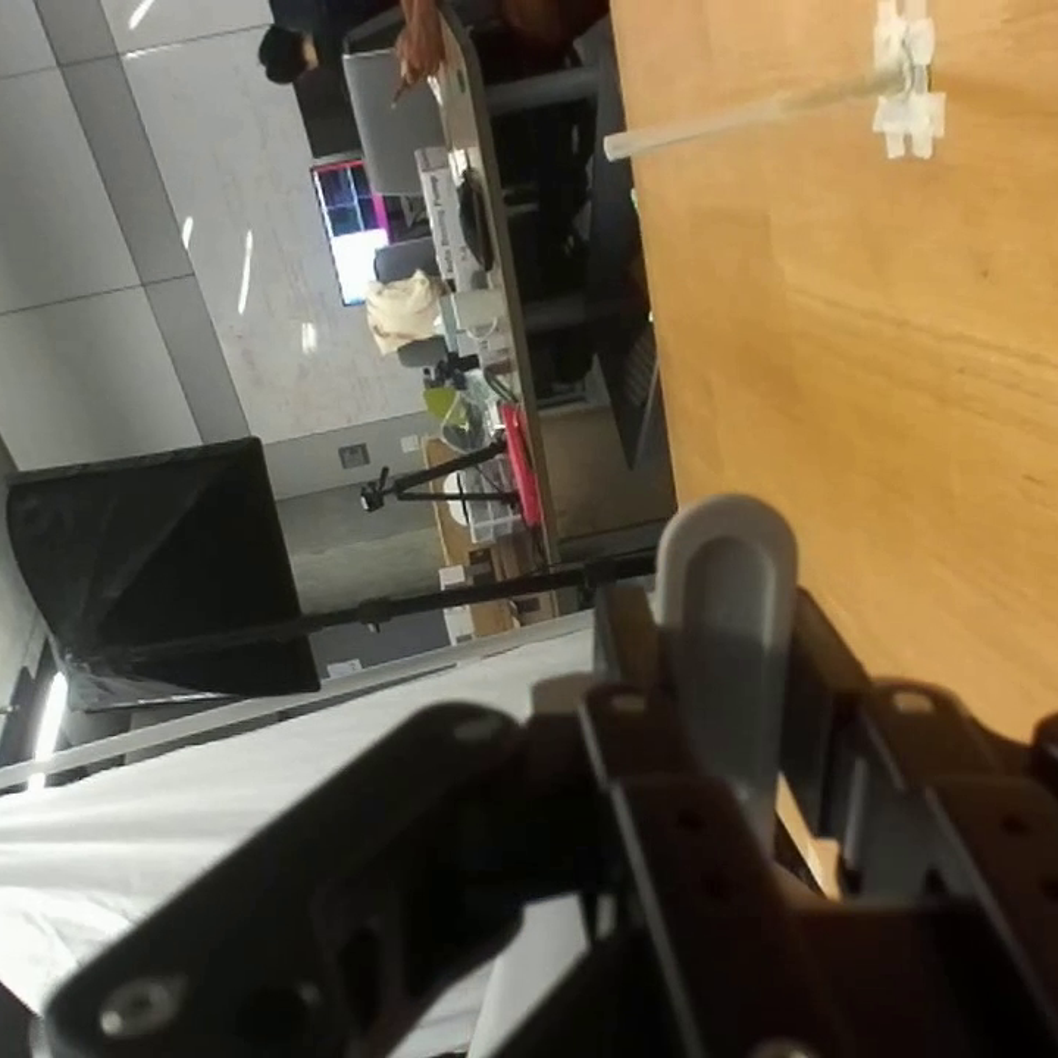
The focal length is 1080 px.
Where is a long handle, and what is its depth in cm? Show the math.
Location: (786, 105)
Edge pixels: (604, 150), (909, 74)
Span in pixels = √((909 − 604)² + (150 − 74)²) = 314 px
Actual span ≈ 10.0 cm
Depth = focal length × actual span / span in pixels = 1080 × 10.0 / 314 = 34.4 cm
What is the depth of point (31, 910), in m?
1.799
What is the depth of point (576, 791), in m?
0.121
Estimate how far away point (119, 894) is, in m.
1.825
